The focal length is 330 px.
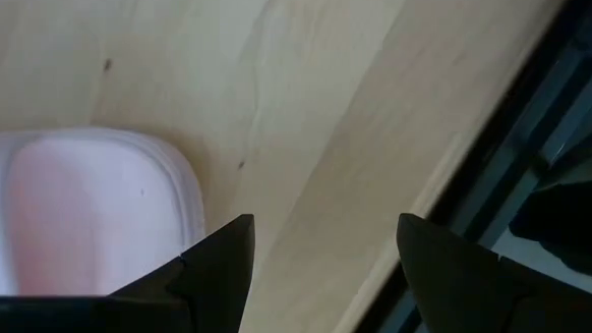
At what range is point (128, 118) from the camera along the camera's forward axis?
14.2cm

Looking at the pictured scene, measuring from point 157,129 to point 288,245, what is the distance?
0.08 m

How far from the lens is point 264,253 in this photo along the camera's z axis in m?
0.15

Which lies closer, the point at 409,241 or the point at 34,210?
the point at 409,241

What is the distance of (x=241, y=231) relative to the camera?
101 millimetres

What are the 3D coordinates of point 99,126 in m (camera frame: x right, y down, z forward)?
(-0.087, -0.018, 0.143)

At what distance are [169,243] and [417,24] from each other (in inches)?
5.17

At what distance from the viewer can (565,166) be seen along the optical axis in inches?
5.12

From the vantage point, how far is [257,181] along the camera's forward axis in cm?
14.2

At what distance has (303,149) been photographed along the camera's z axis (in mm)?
140

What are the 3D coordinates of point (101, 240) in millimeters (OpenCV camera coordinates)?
(-81, 31, 134)

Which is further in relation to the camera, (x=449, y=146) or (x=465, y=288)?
(x=449, y=146)

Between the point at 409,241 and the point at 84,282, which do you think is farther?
the point at 84,282

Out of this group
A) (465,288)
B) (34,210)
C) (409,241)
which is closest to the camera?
(465,288)

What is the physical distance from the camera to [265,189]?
0.468 ft

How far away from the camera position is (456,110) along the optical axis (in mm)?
135

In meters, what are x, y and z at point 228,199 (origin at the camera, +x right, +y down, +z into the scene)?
(-0.030, 0.014, 0.144)

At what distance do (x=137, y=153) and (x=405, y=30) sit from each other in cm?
11.7

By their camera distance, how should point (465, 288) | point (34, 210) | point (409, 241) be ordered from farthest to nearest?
point (34, 210) > point (409, 241) > point (465, 288)

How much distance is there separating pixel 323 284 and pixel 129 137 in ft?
0.34

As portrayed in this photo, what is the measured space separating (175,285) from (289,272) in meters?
0.09

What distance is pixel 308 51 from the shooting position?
0.13 metres

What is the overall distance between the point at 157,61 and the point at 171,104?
1.9cm
